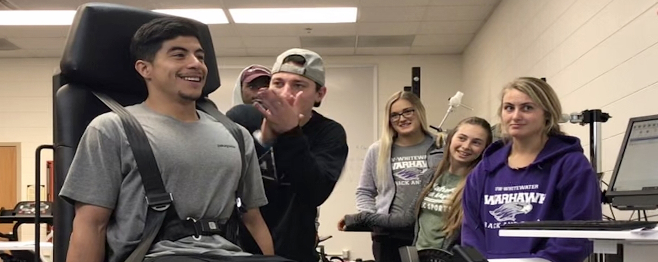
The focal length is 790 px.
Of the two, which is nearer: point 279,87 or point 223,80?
point 279,87

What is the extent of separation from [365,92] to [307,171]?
652 cm

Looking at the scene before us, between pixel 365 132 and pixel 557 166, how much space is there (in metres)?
6.10

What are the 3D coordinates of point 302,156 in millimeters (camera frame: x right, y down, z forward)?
(-77, 74, 2262)

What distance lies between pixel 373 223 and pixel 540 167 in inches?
48.5

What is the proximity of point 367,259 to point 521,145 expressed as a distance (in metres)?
6.04

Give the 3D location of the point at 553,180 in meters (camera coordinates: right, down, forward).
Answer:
(0.73, 0.16, 2.56)

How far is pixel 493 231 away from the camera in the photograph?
2668 millimetres

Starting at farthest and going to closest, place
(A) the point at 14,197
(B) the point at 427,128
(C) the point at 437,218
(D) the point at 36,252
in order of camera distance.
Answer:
(A) the point at 14,197 > (B) the point at 427,128 > (C) the point at 437,218 > (D) the point at 36,252

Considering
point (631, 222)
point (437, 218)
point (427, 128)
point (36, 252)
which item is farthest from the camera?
point (427, 128)

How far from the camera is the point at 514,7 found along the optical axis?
6049 mm

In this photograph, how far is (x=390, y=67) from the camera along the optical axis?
8.78m

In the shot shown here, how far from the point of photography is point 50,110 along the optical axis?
8638mm

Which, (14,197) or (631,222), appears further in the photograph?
(14,197)

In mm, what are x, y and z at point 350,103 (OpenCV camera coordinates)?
(235, -304, 8745)

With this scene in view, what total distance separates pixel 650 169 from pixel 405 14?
4.46 meters

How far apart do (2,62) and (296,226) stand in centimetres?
727

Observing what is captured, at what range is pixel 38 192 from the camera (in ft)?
7.66

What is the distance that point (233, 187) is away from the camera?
7.01 feet

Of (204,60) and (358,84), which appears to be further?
(358,84)

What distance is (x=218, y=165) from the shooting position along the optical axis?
6.89ft

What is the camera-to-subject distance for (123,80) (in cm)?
224

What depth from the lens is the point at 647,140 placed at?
8.97 feet
